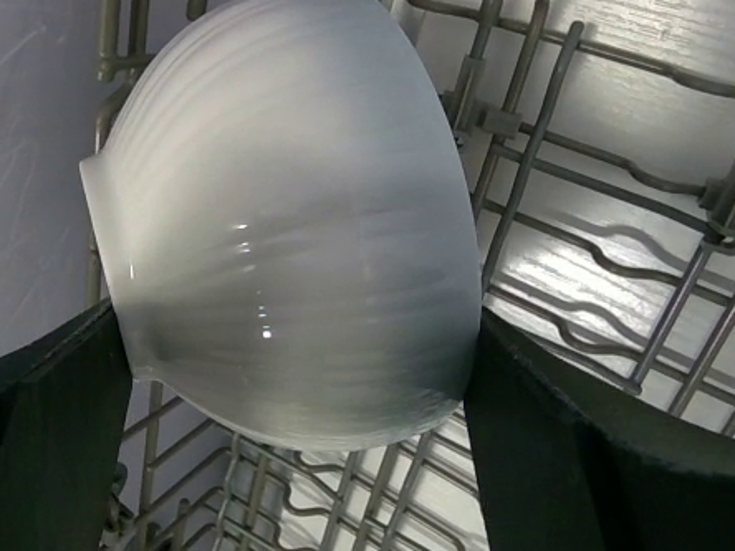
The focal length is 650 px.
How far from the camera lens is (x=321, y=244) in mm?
109

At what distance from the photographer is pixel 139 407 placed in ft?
0.88

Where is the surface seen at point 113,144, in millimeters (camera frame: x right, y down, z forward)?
(-50, -26, 122)

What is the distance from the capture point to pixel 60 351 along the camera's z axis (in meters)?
0.11

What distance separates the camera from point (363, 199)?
0.357 feet

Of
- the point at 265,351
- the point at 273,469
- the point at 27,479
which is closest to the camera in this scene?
the point at 27,479

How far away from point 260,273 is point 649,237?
14.6 cm

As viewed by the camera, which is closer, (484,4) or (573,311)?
(484,4)

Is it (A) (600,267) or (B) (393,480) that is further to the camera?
(B) (393,480)

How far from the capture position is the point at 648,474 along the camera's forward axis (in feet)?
0.21

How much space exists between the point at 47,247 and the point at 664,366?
0.20 meters

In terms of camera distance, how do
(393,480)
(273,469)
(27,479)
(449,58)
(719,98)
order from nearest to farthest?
1. (27,479)
2. (719,98)
3. (449,58)
4. (393,480)
5. (273,469)

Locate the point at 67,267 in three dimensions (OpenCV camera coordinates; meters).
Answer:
(-0.100, -0.003, 0.209)

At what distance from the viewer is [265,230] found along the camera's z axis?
0.11m

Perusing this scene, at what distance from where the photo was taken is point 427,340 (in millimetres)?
118

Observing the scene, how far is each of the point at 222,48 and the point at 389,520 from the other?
0.25 meters

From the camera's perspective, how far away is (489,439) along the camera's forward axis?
12.5 cm

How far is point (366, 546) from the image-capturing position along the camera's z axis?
1.036ft

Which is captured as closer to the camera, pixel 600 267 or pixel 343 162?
pixel 343 162

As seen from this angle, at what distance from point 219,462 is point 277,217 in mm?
264

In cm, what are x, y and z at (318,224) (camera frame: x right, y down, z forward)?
(-0.8, -0.9, 10.8)

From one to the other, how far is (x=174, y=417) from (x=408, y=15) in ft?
0.65

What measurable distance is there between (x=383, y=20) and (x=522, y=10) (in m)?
0.10
